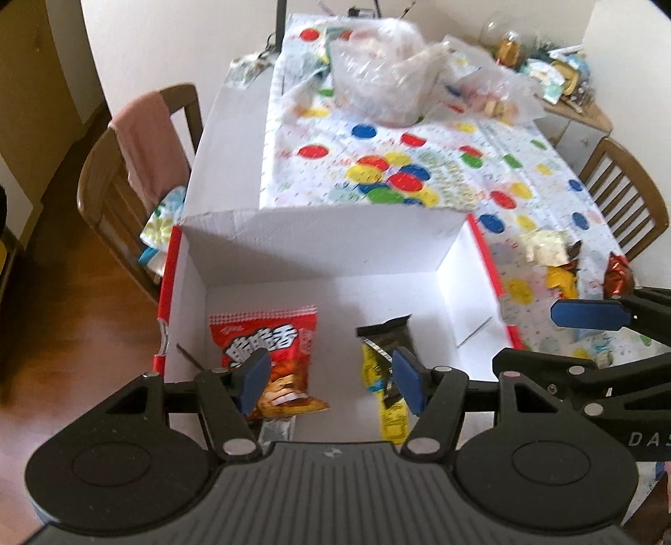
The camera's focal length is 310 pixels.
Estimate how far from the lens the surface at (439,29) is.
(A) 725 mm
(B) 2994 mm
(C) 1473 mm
(A) 725 mm
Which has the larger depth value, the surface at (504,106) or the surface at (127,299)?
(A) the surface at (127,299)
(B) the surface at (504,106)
(A) the surface at (127,299)
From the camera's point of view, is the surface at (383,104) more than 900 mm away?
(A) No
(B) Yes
(A) No
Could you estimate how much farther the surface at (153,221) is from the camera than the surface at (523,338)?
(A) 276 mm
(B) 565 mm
(A) 276 mm
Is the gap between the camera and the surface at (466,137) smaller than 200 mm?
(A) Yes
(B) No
(B) No
